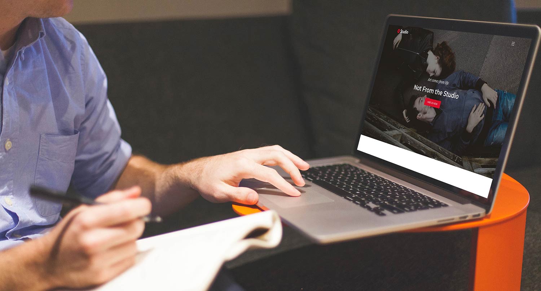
Depth of the open notebook from the viewer (inches)?
=> 29.6 inches.
From this vantage point, how far off is the rolled shirt sleeve (inches)?
=> 45.7 inches.
Give the depth of the laptop keyboard relative to the camera. In inches, please.
=> 37.4 inches.
Figure out whether pixel column 411, row 57 or the orange side table is nearer the camera.
=> The orange side table.
Nearer to camera: the black pen, or pixel column 240, row 44?
=> The black pen.
Compute the depth of pixel column 101, row 227 in camera coordinates. In inches, please.
=> 28.0 inches.
Can you estimate how far the laptop keyboard at column 369, row 190 is from the orange side table at column 485, row 239 (inches)?
=> 7.0 inches.
Estimate depth: pixel column 289, row 86. In inches, please.
=> 65.1 inches.
